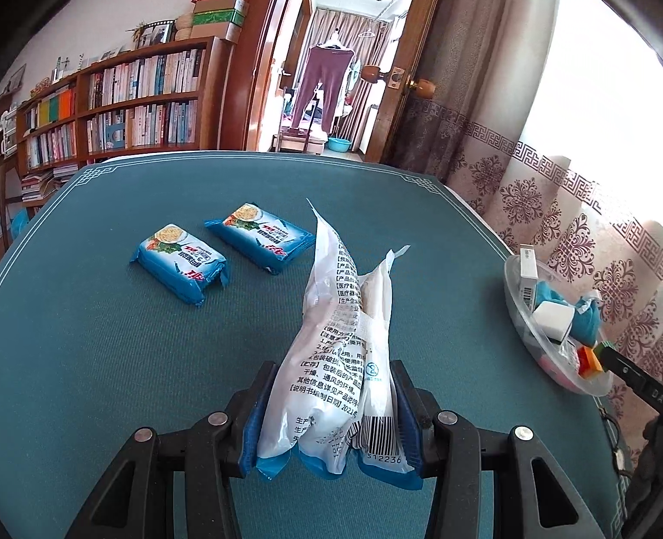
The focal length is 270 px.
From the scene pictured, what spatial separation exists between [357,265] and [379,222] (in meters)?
0.103

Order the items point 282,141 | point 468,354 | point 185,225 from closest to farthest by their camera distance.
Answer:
point 468,354 < point 185,225 < point 282,141

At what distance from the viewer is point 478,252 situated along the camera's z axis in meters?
0.353

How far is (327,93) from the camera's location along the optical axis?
2.121m

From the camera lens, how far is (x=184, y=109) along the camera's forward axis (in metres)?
0.909

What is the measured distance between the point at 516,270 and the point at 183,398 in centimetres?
34.9

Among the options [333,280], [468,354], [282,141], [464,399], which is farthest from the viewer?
[282,141]

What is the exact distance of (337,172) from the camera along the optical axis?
44.2cm

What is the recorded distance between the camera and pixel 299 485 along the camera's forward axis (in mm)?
105

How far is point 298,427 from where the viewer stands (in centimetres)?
7.4

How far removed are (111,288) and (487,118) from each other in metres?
0.910

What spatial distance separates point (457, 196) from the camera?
543 mm

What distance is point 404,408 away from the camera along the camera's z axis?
0.080 meters

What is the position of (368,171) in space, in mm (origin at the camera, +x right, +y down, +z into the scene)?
(70, -189, 487)

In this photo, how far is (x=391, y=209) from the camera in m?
0.377

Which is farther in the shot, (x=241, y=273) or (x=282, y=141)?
(x=282, y=141)

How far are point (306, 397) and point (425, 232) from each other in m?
0.319

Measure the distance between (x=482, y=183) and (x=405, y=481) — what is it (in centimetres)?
86.4

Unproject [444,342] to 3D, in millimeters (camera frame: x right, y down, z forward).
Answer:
(96, 60, 206)

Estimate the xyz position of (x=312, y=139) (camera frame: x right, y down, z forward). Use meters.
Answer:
(-0.223, -1.563, 2.924)

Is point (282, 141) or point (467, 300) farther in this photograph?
point (282, 141)

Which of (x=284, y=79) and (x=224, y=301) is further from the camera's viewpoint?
(x=284, y=79)

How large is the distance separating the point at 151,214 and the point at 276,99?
2808 mm
